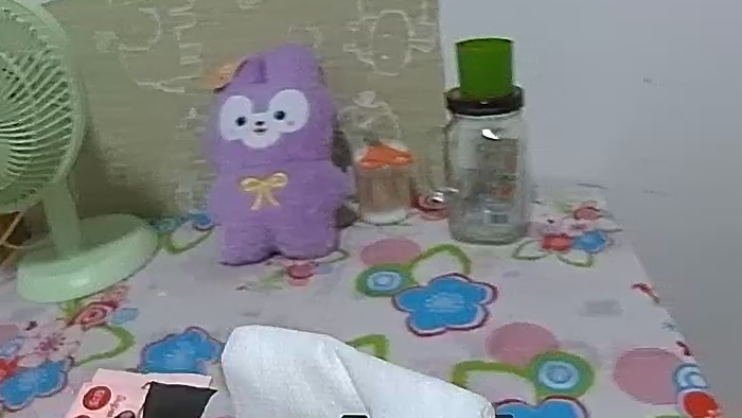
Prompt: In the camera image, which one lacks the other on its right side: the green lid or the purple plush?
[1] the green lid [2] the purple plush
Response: [1]

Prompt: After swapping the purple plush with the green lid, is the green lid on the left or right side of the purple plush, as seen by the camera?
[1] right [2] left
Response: [2]

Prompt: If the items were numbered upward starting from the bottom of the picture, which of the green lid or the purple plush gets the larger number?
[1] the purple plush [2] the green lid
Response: [2]

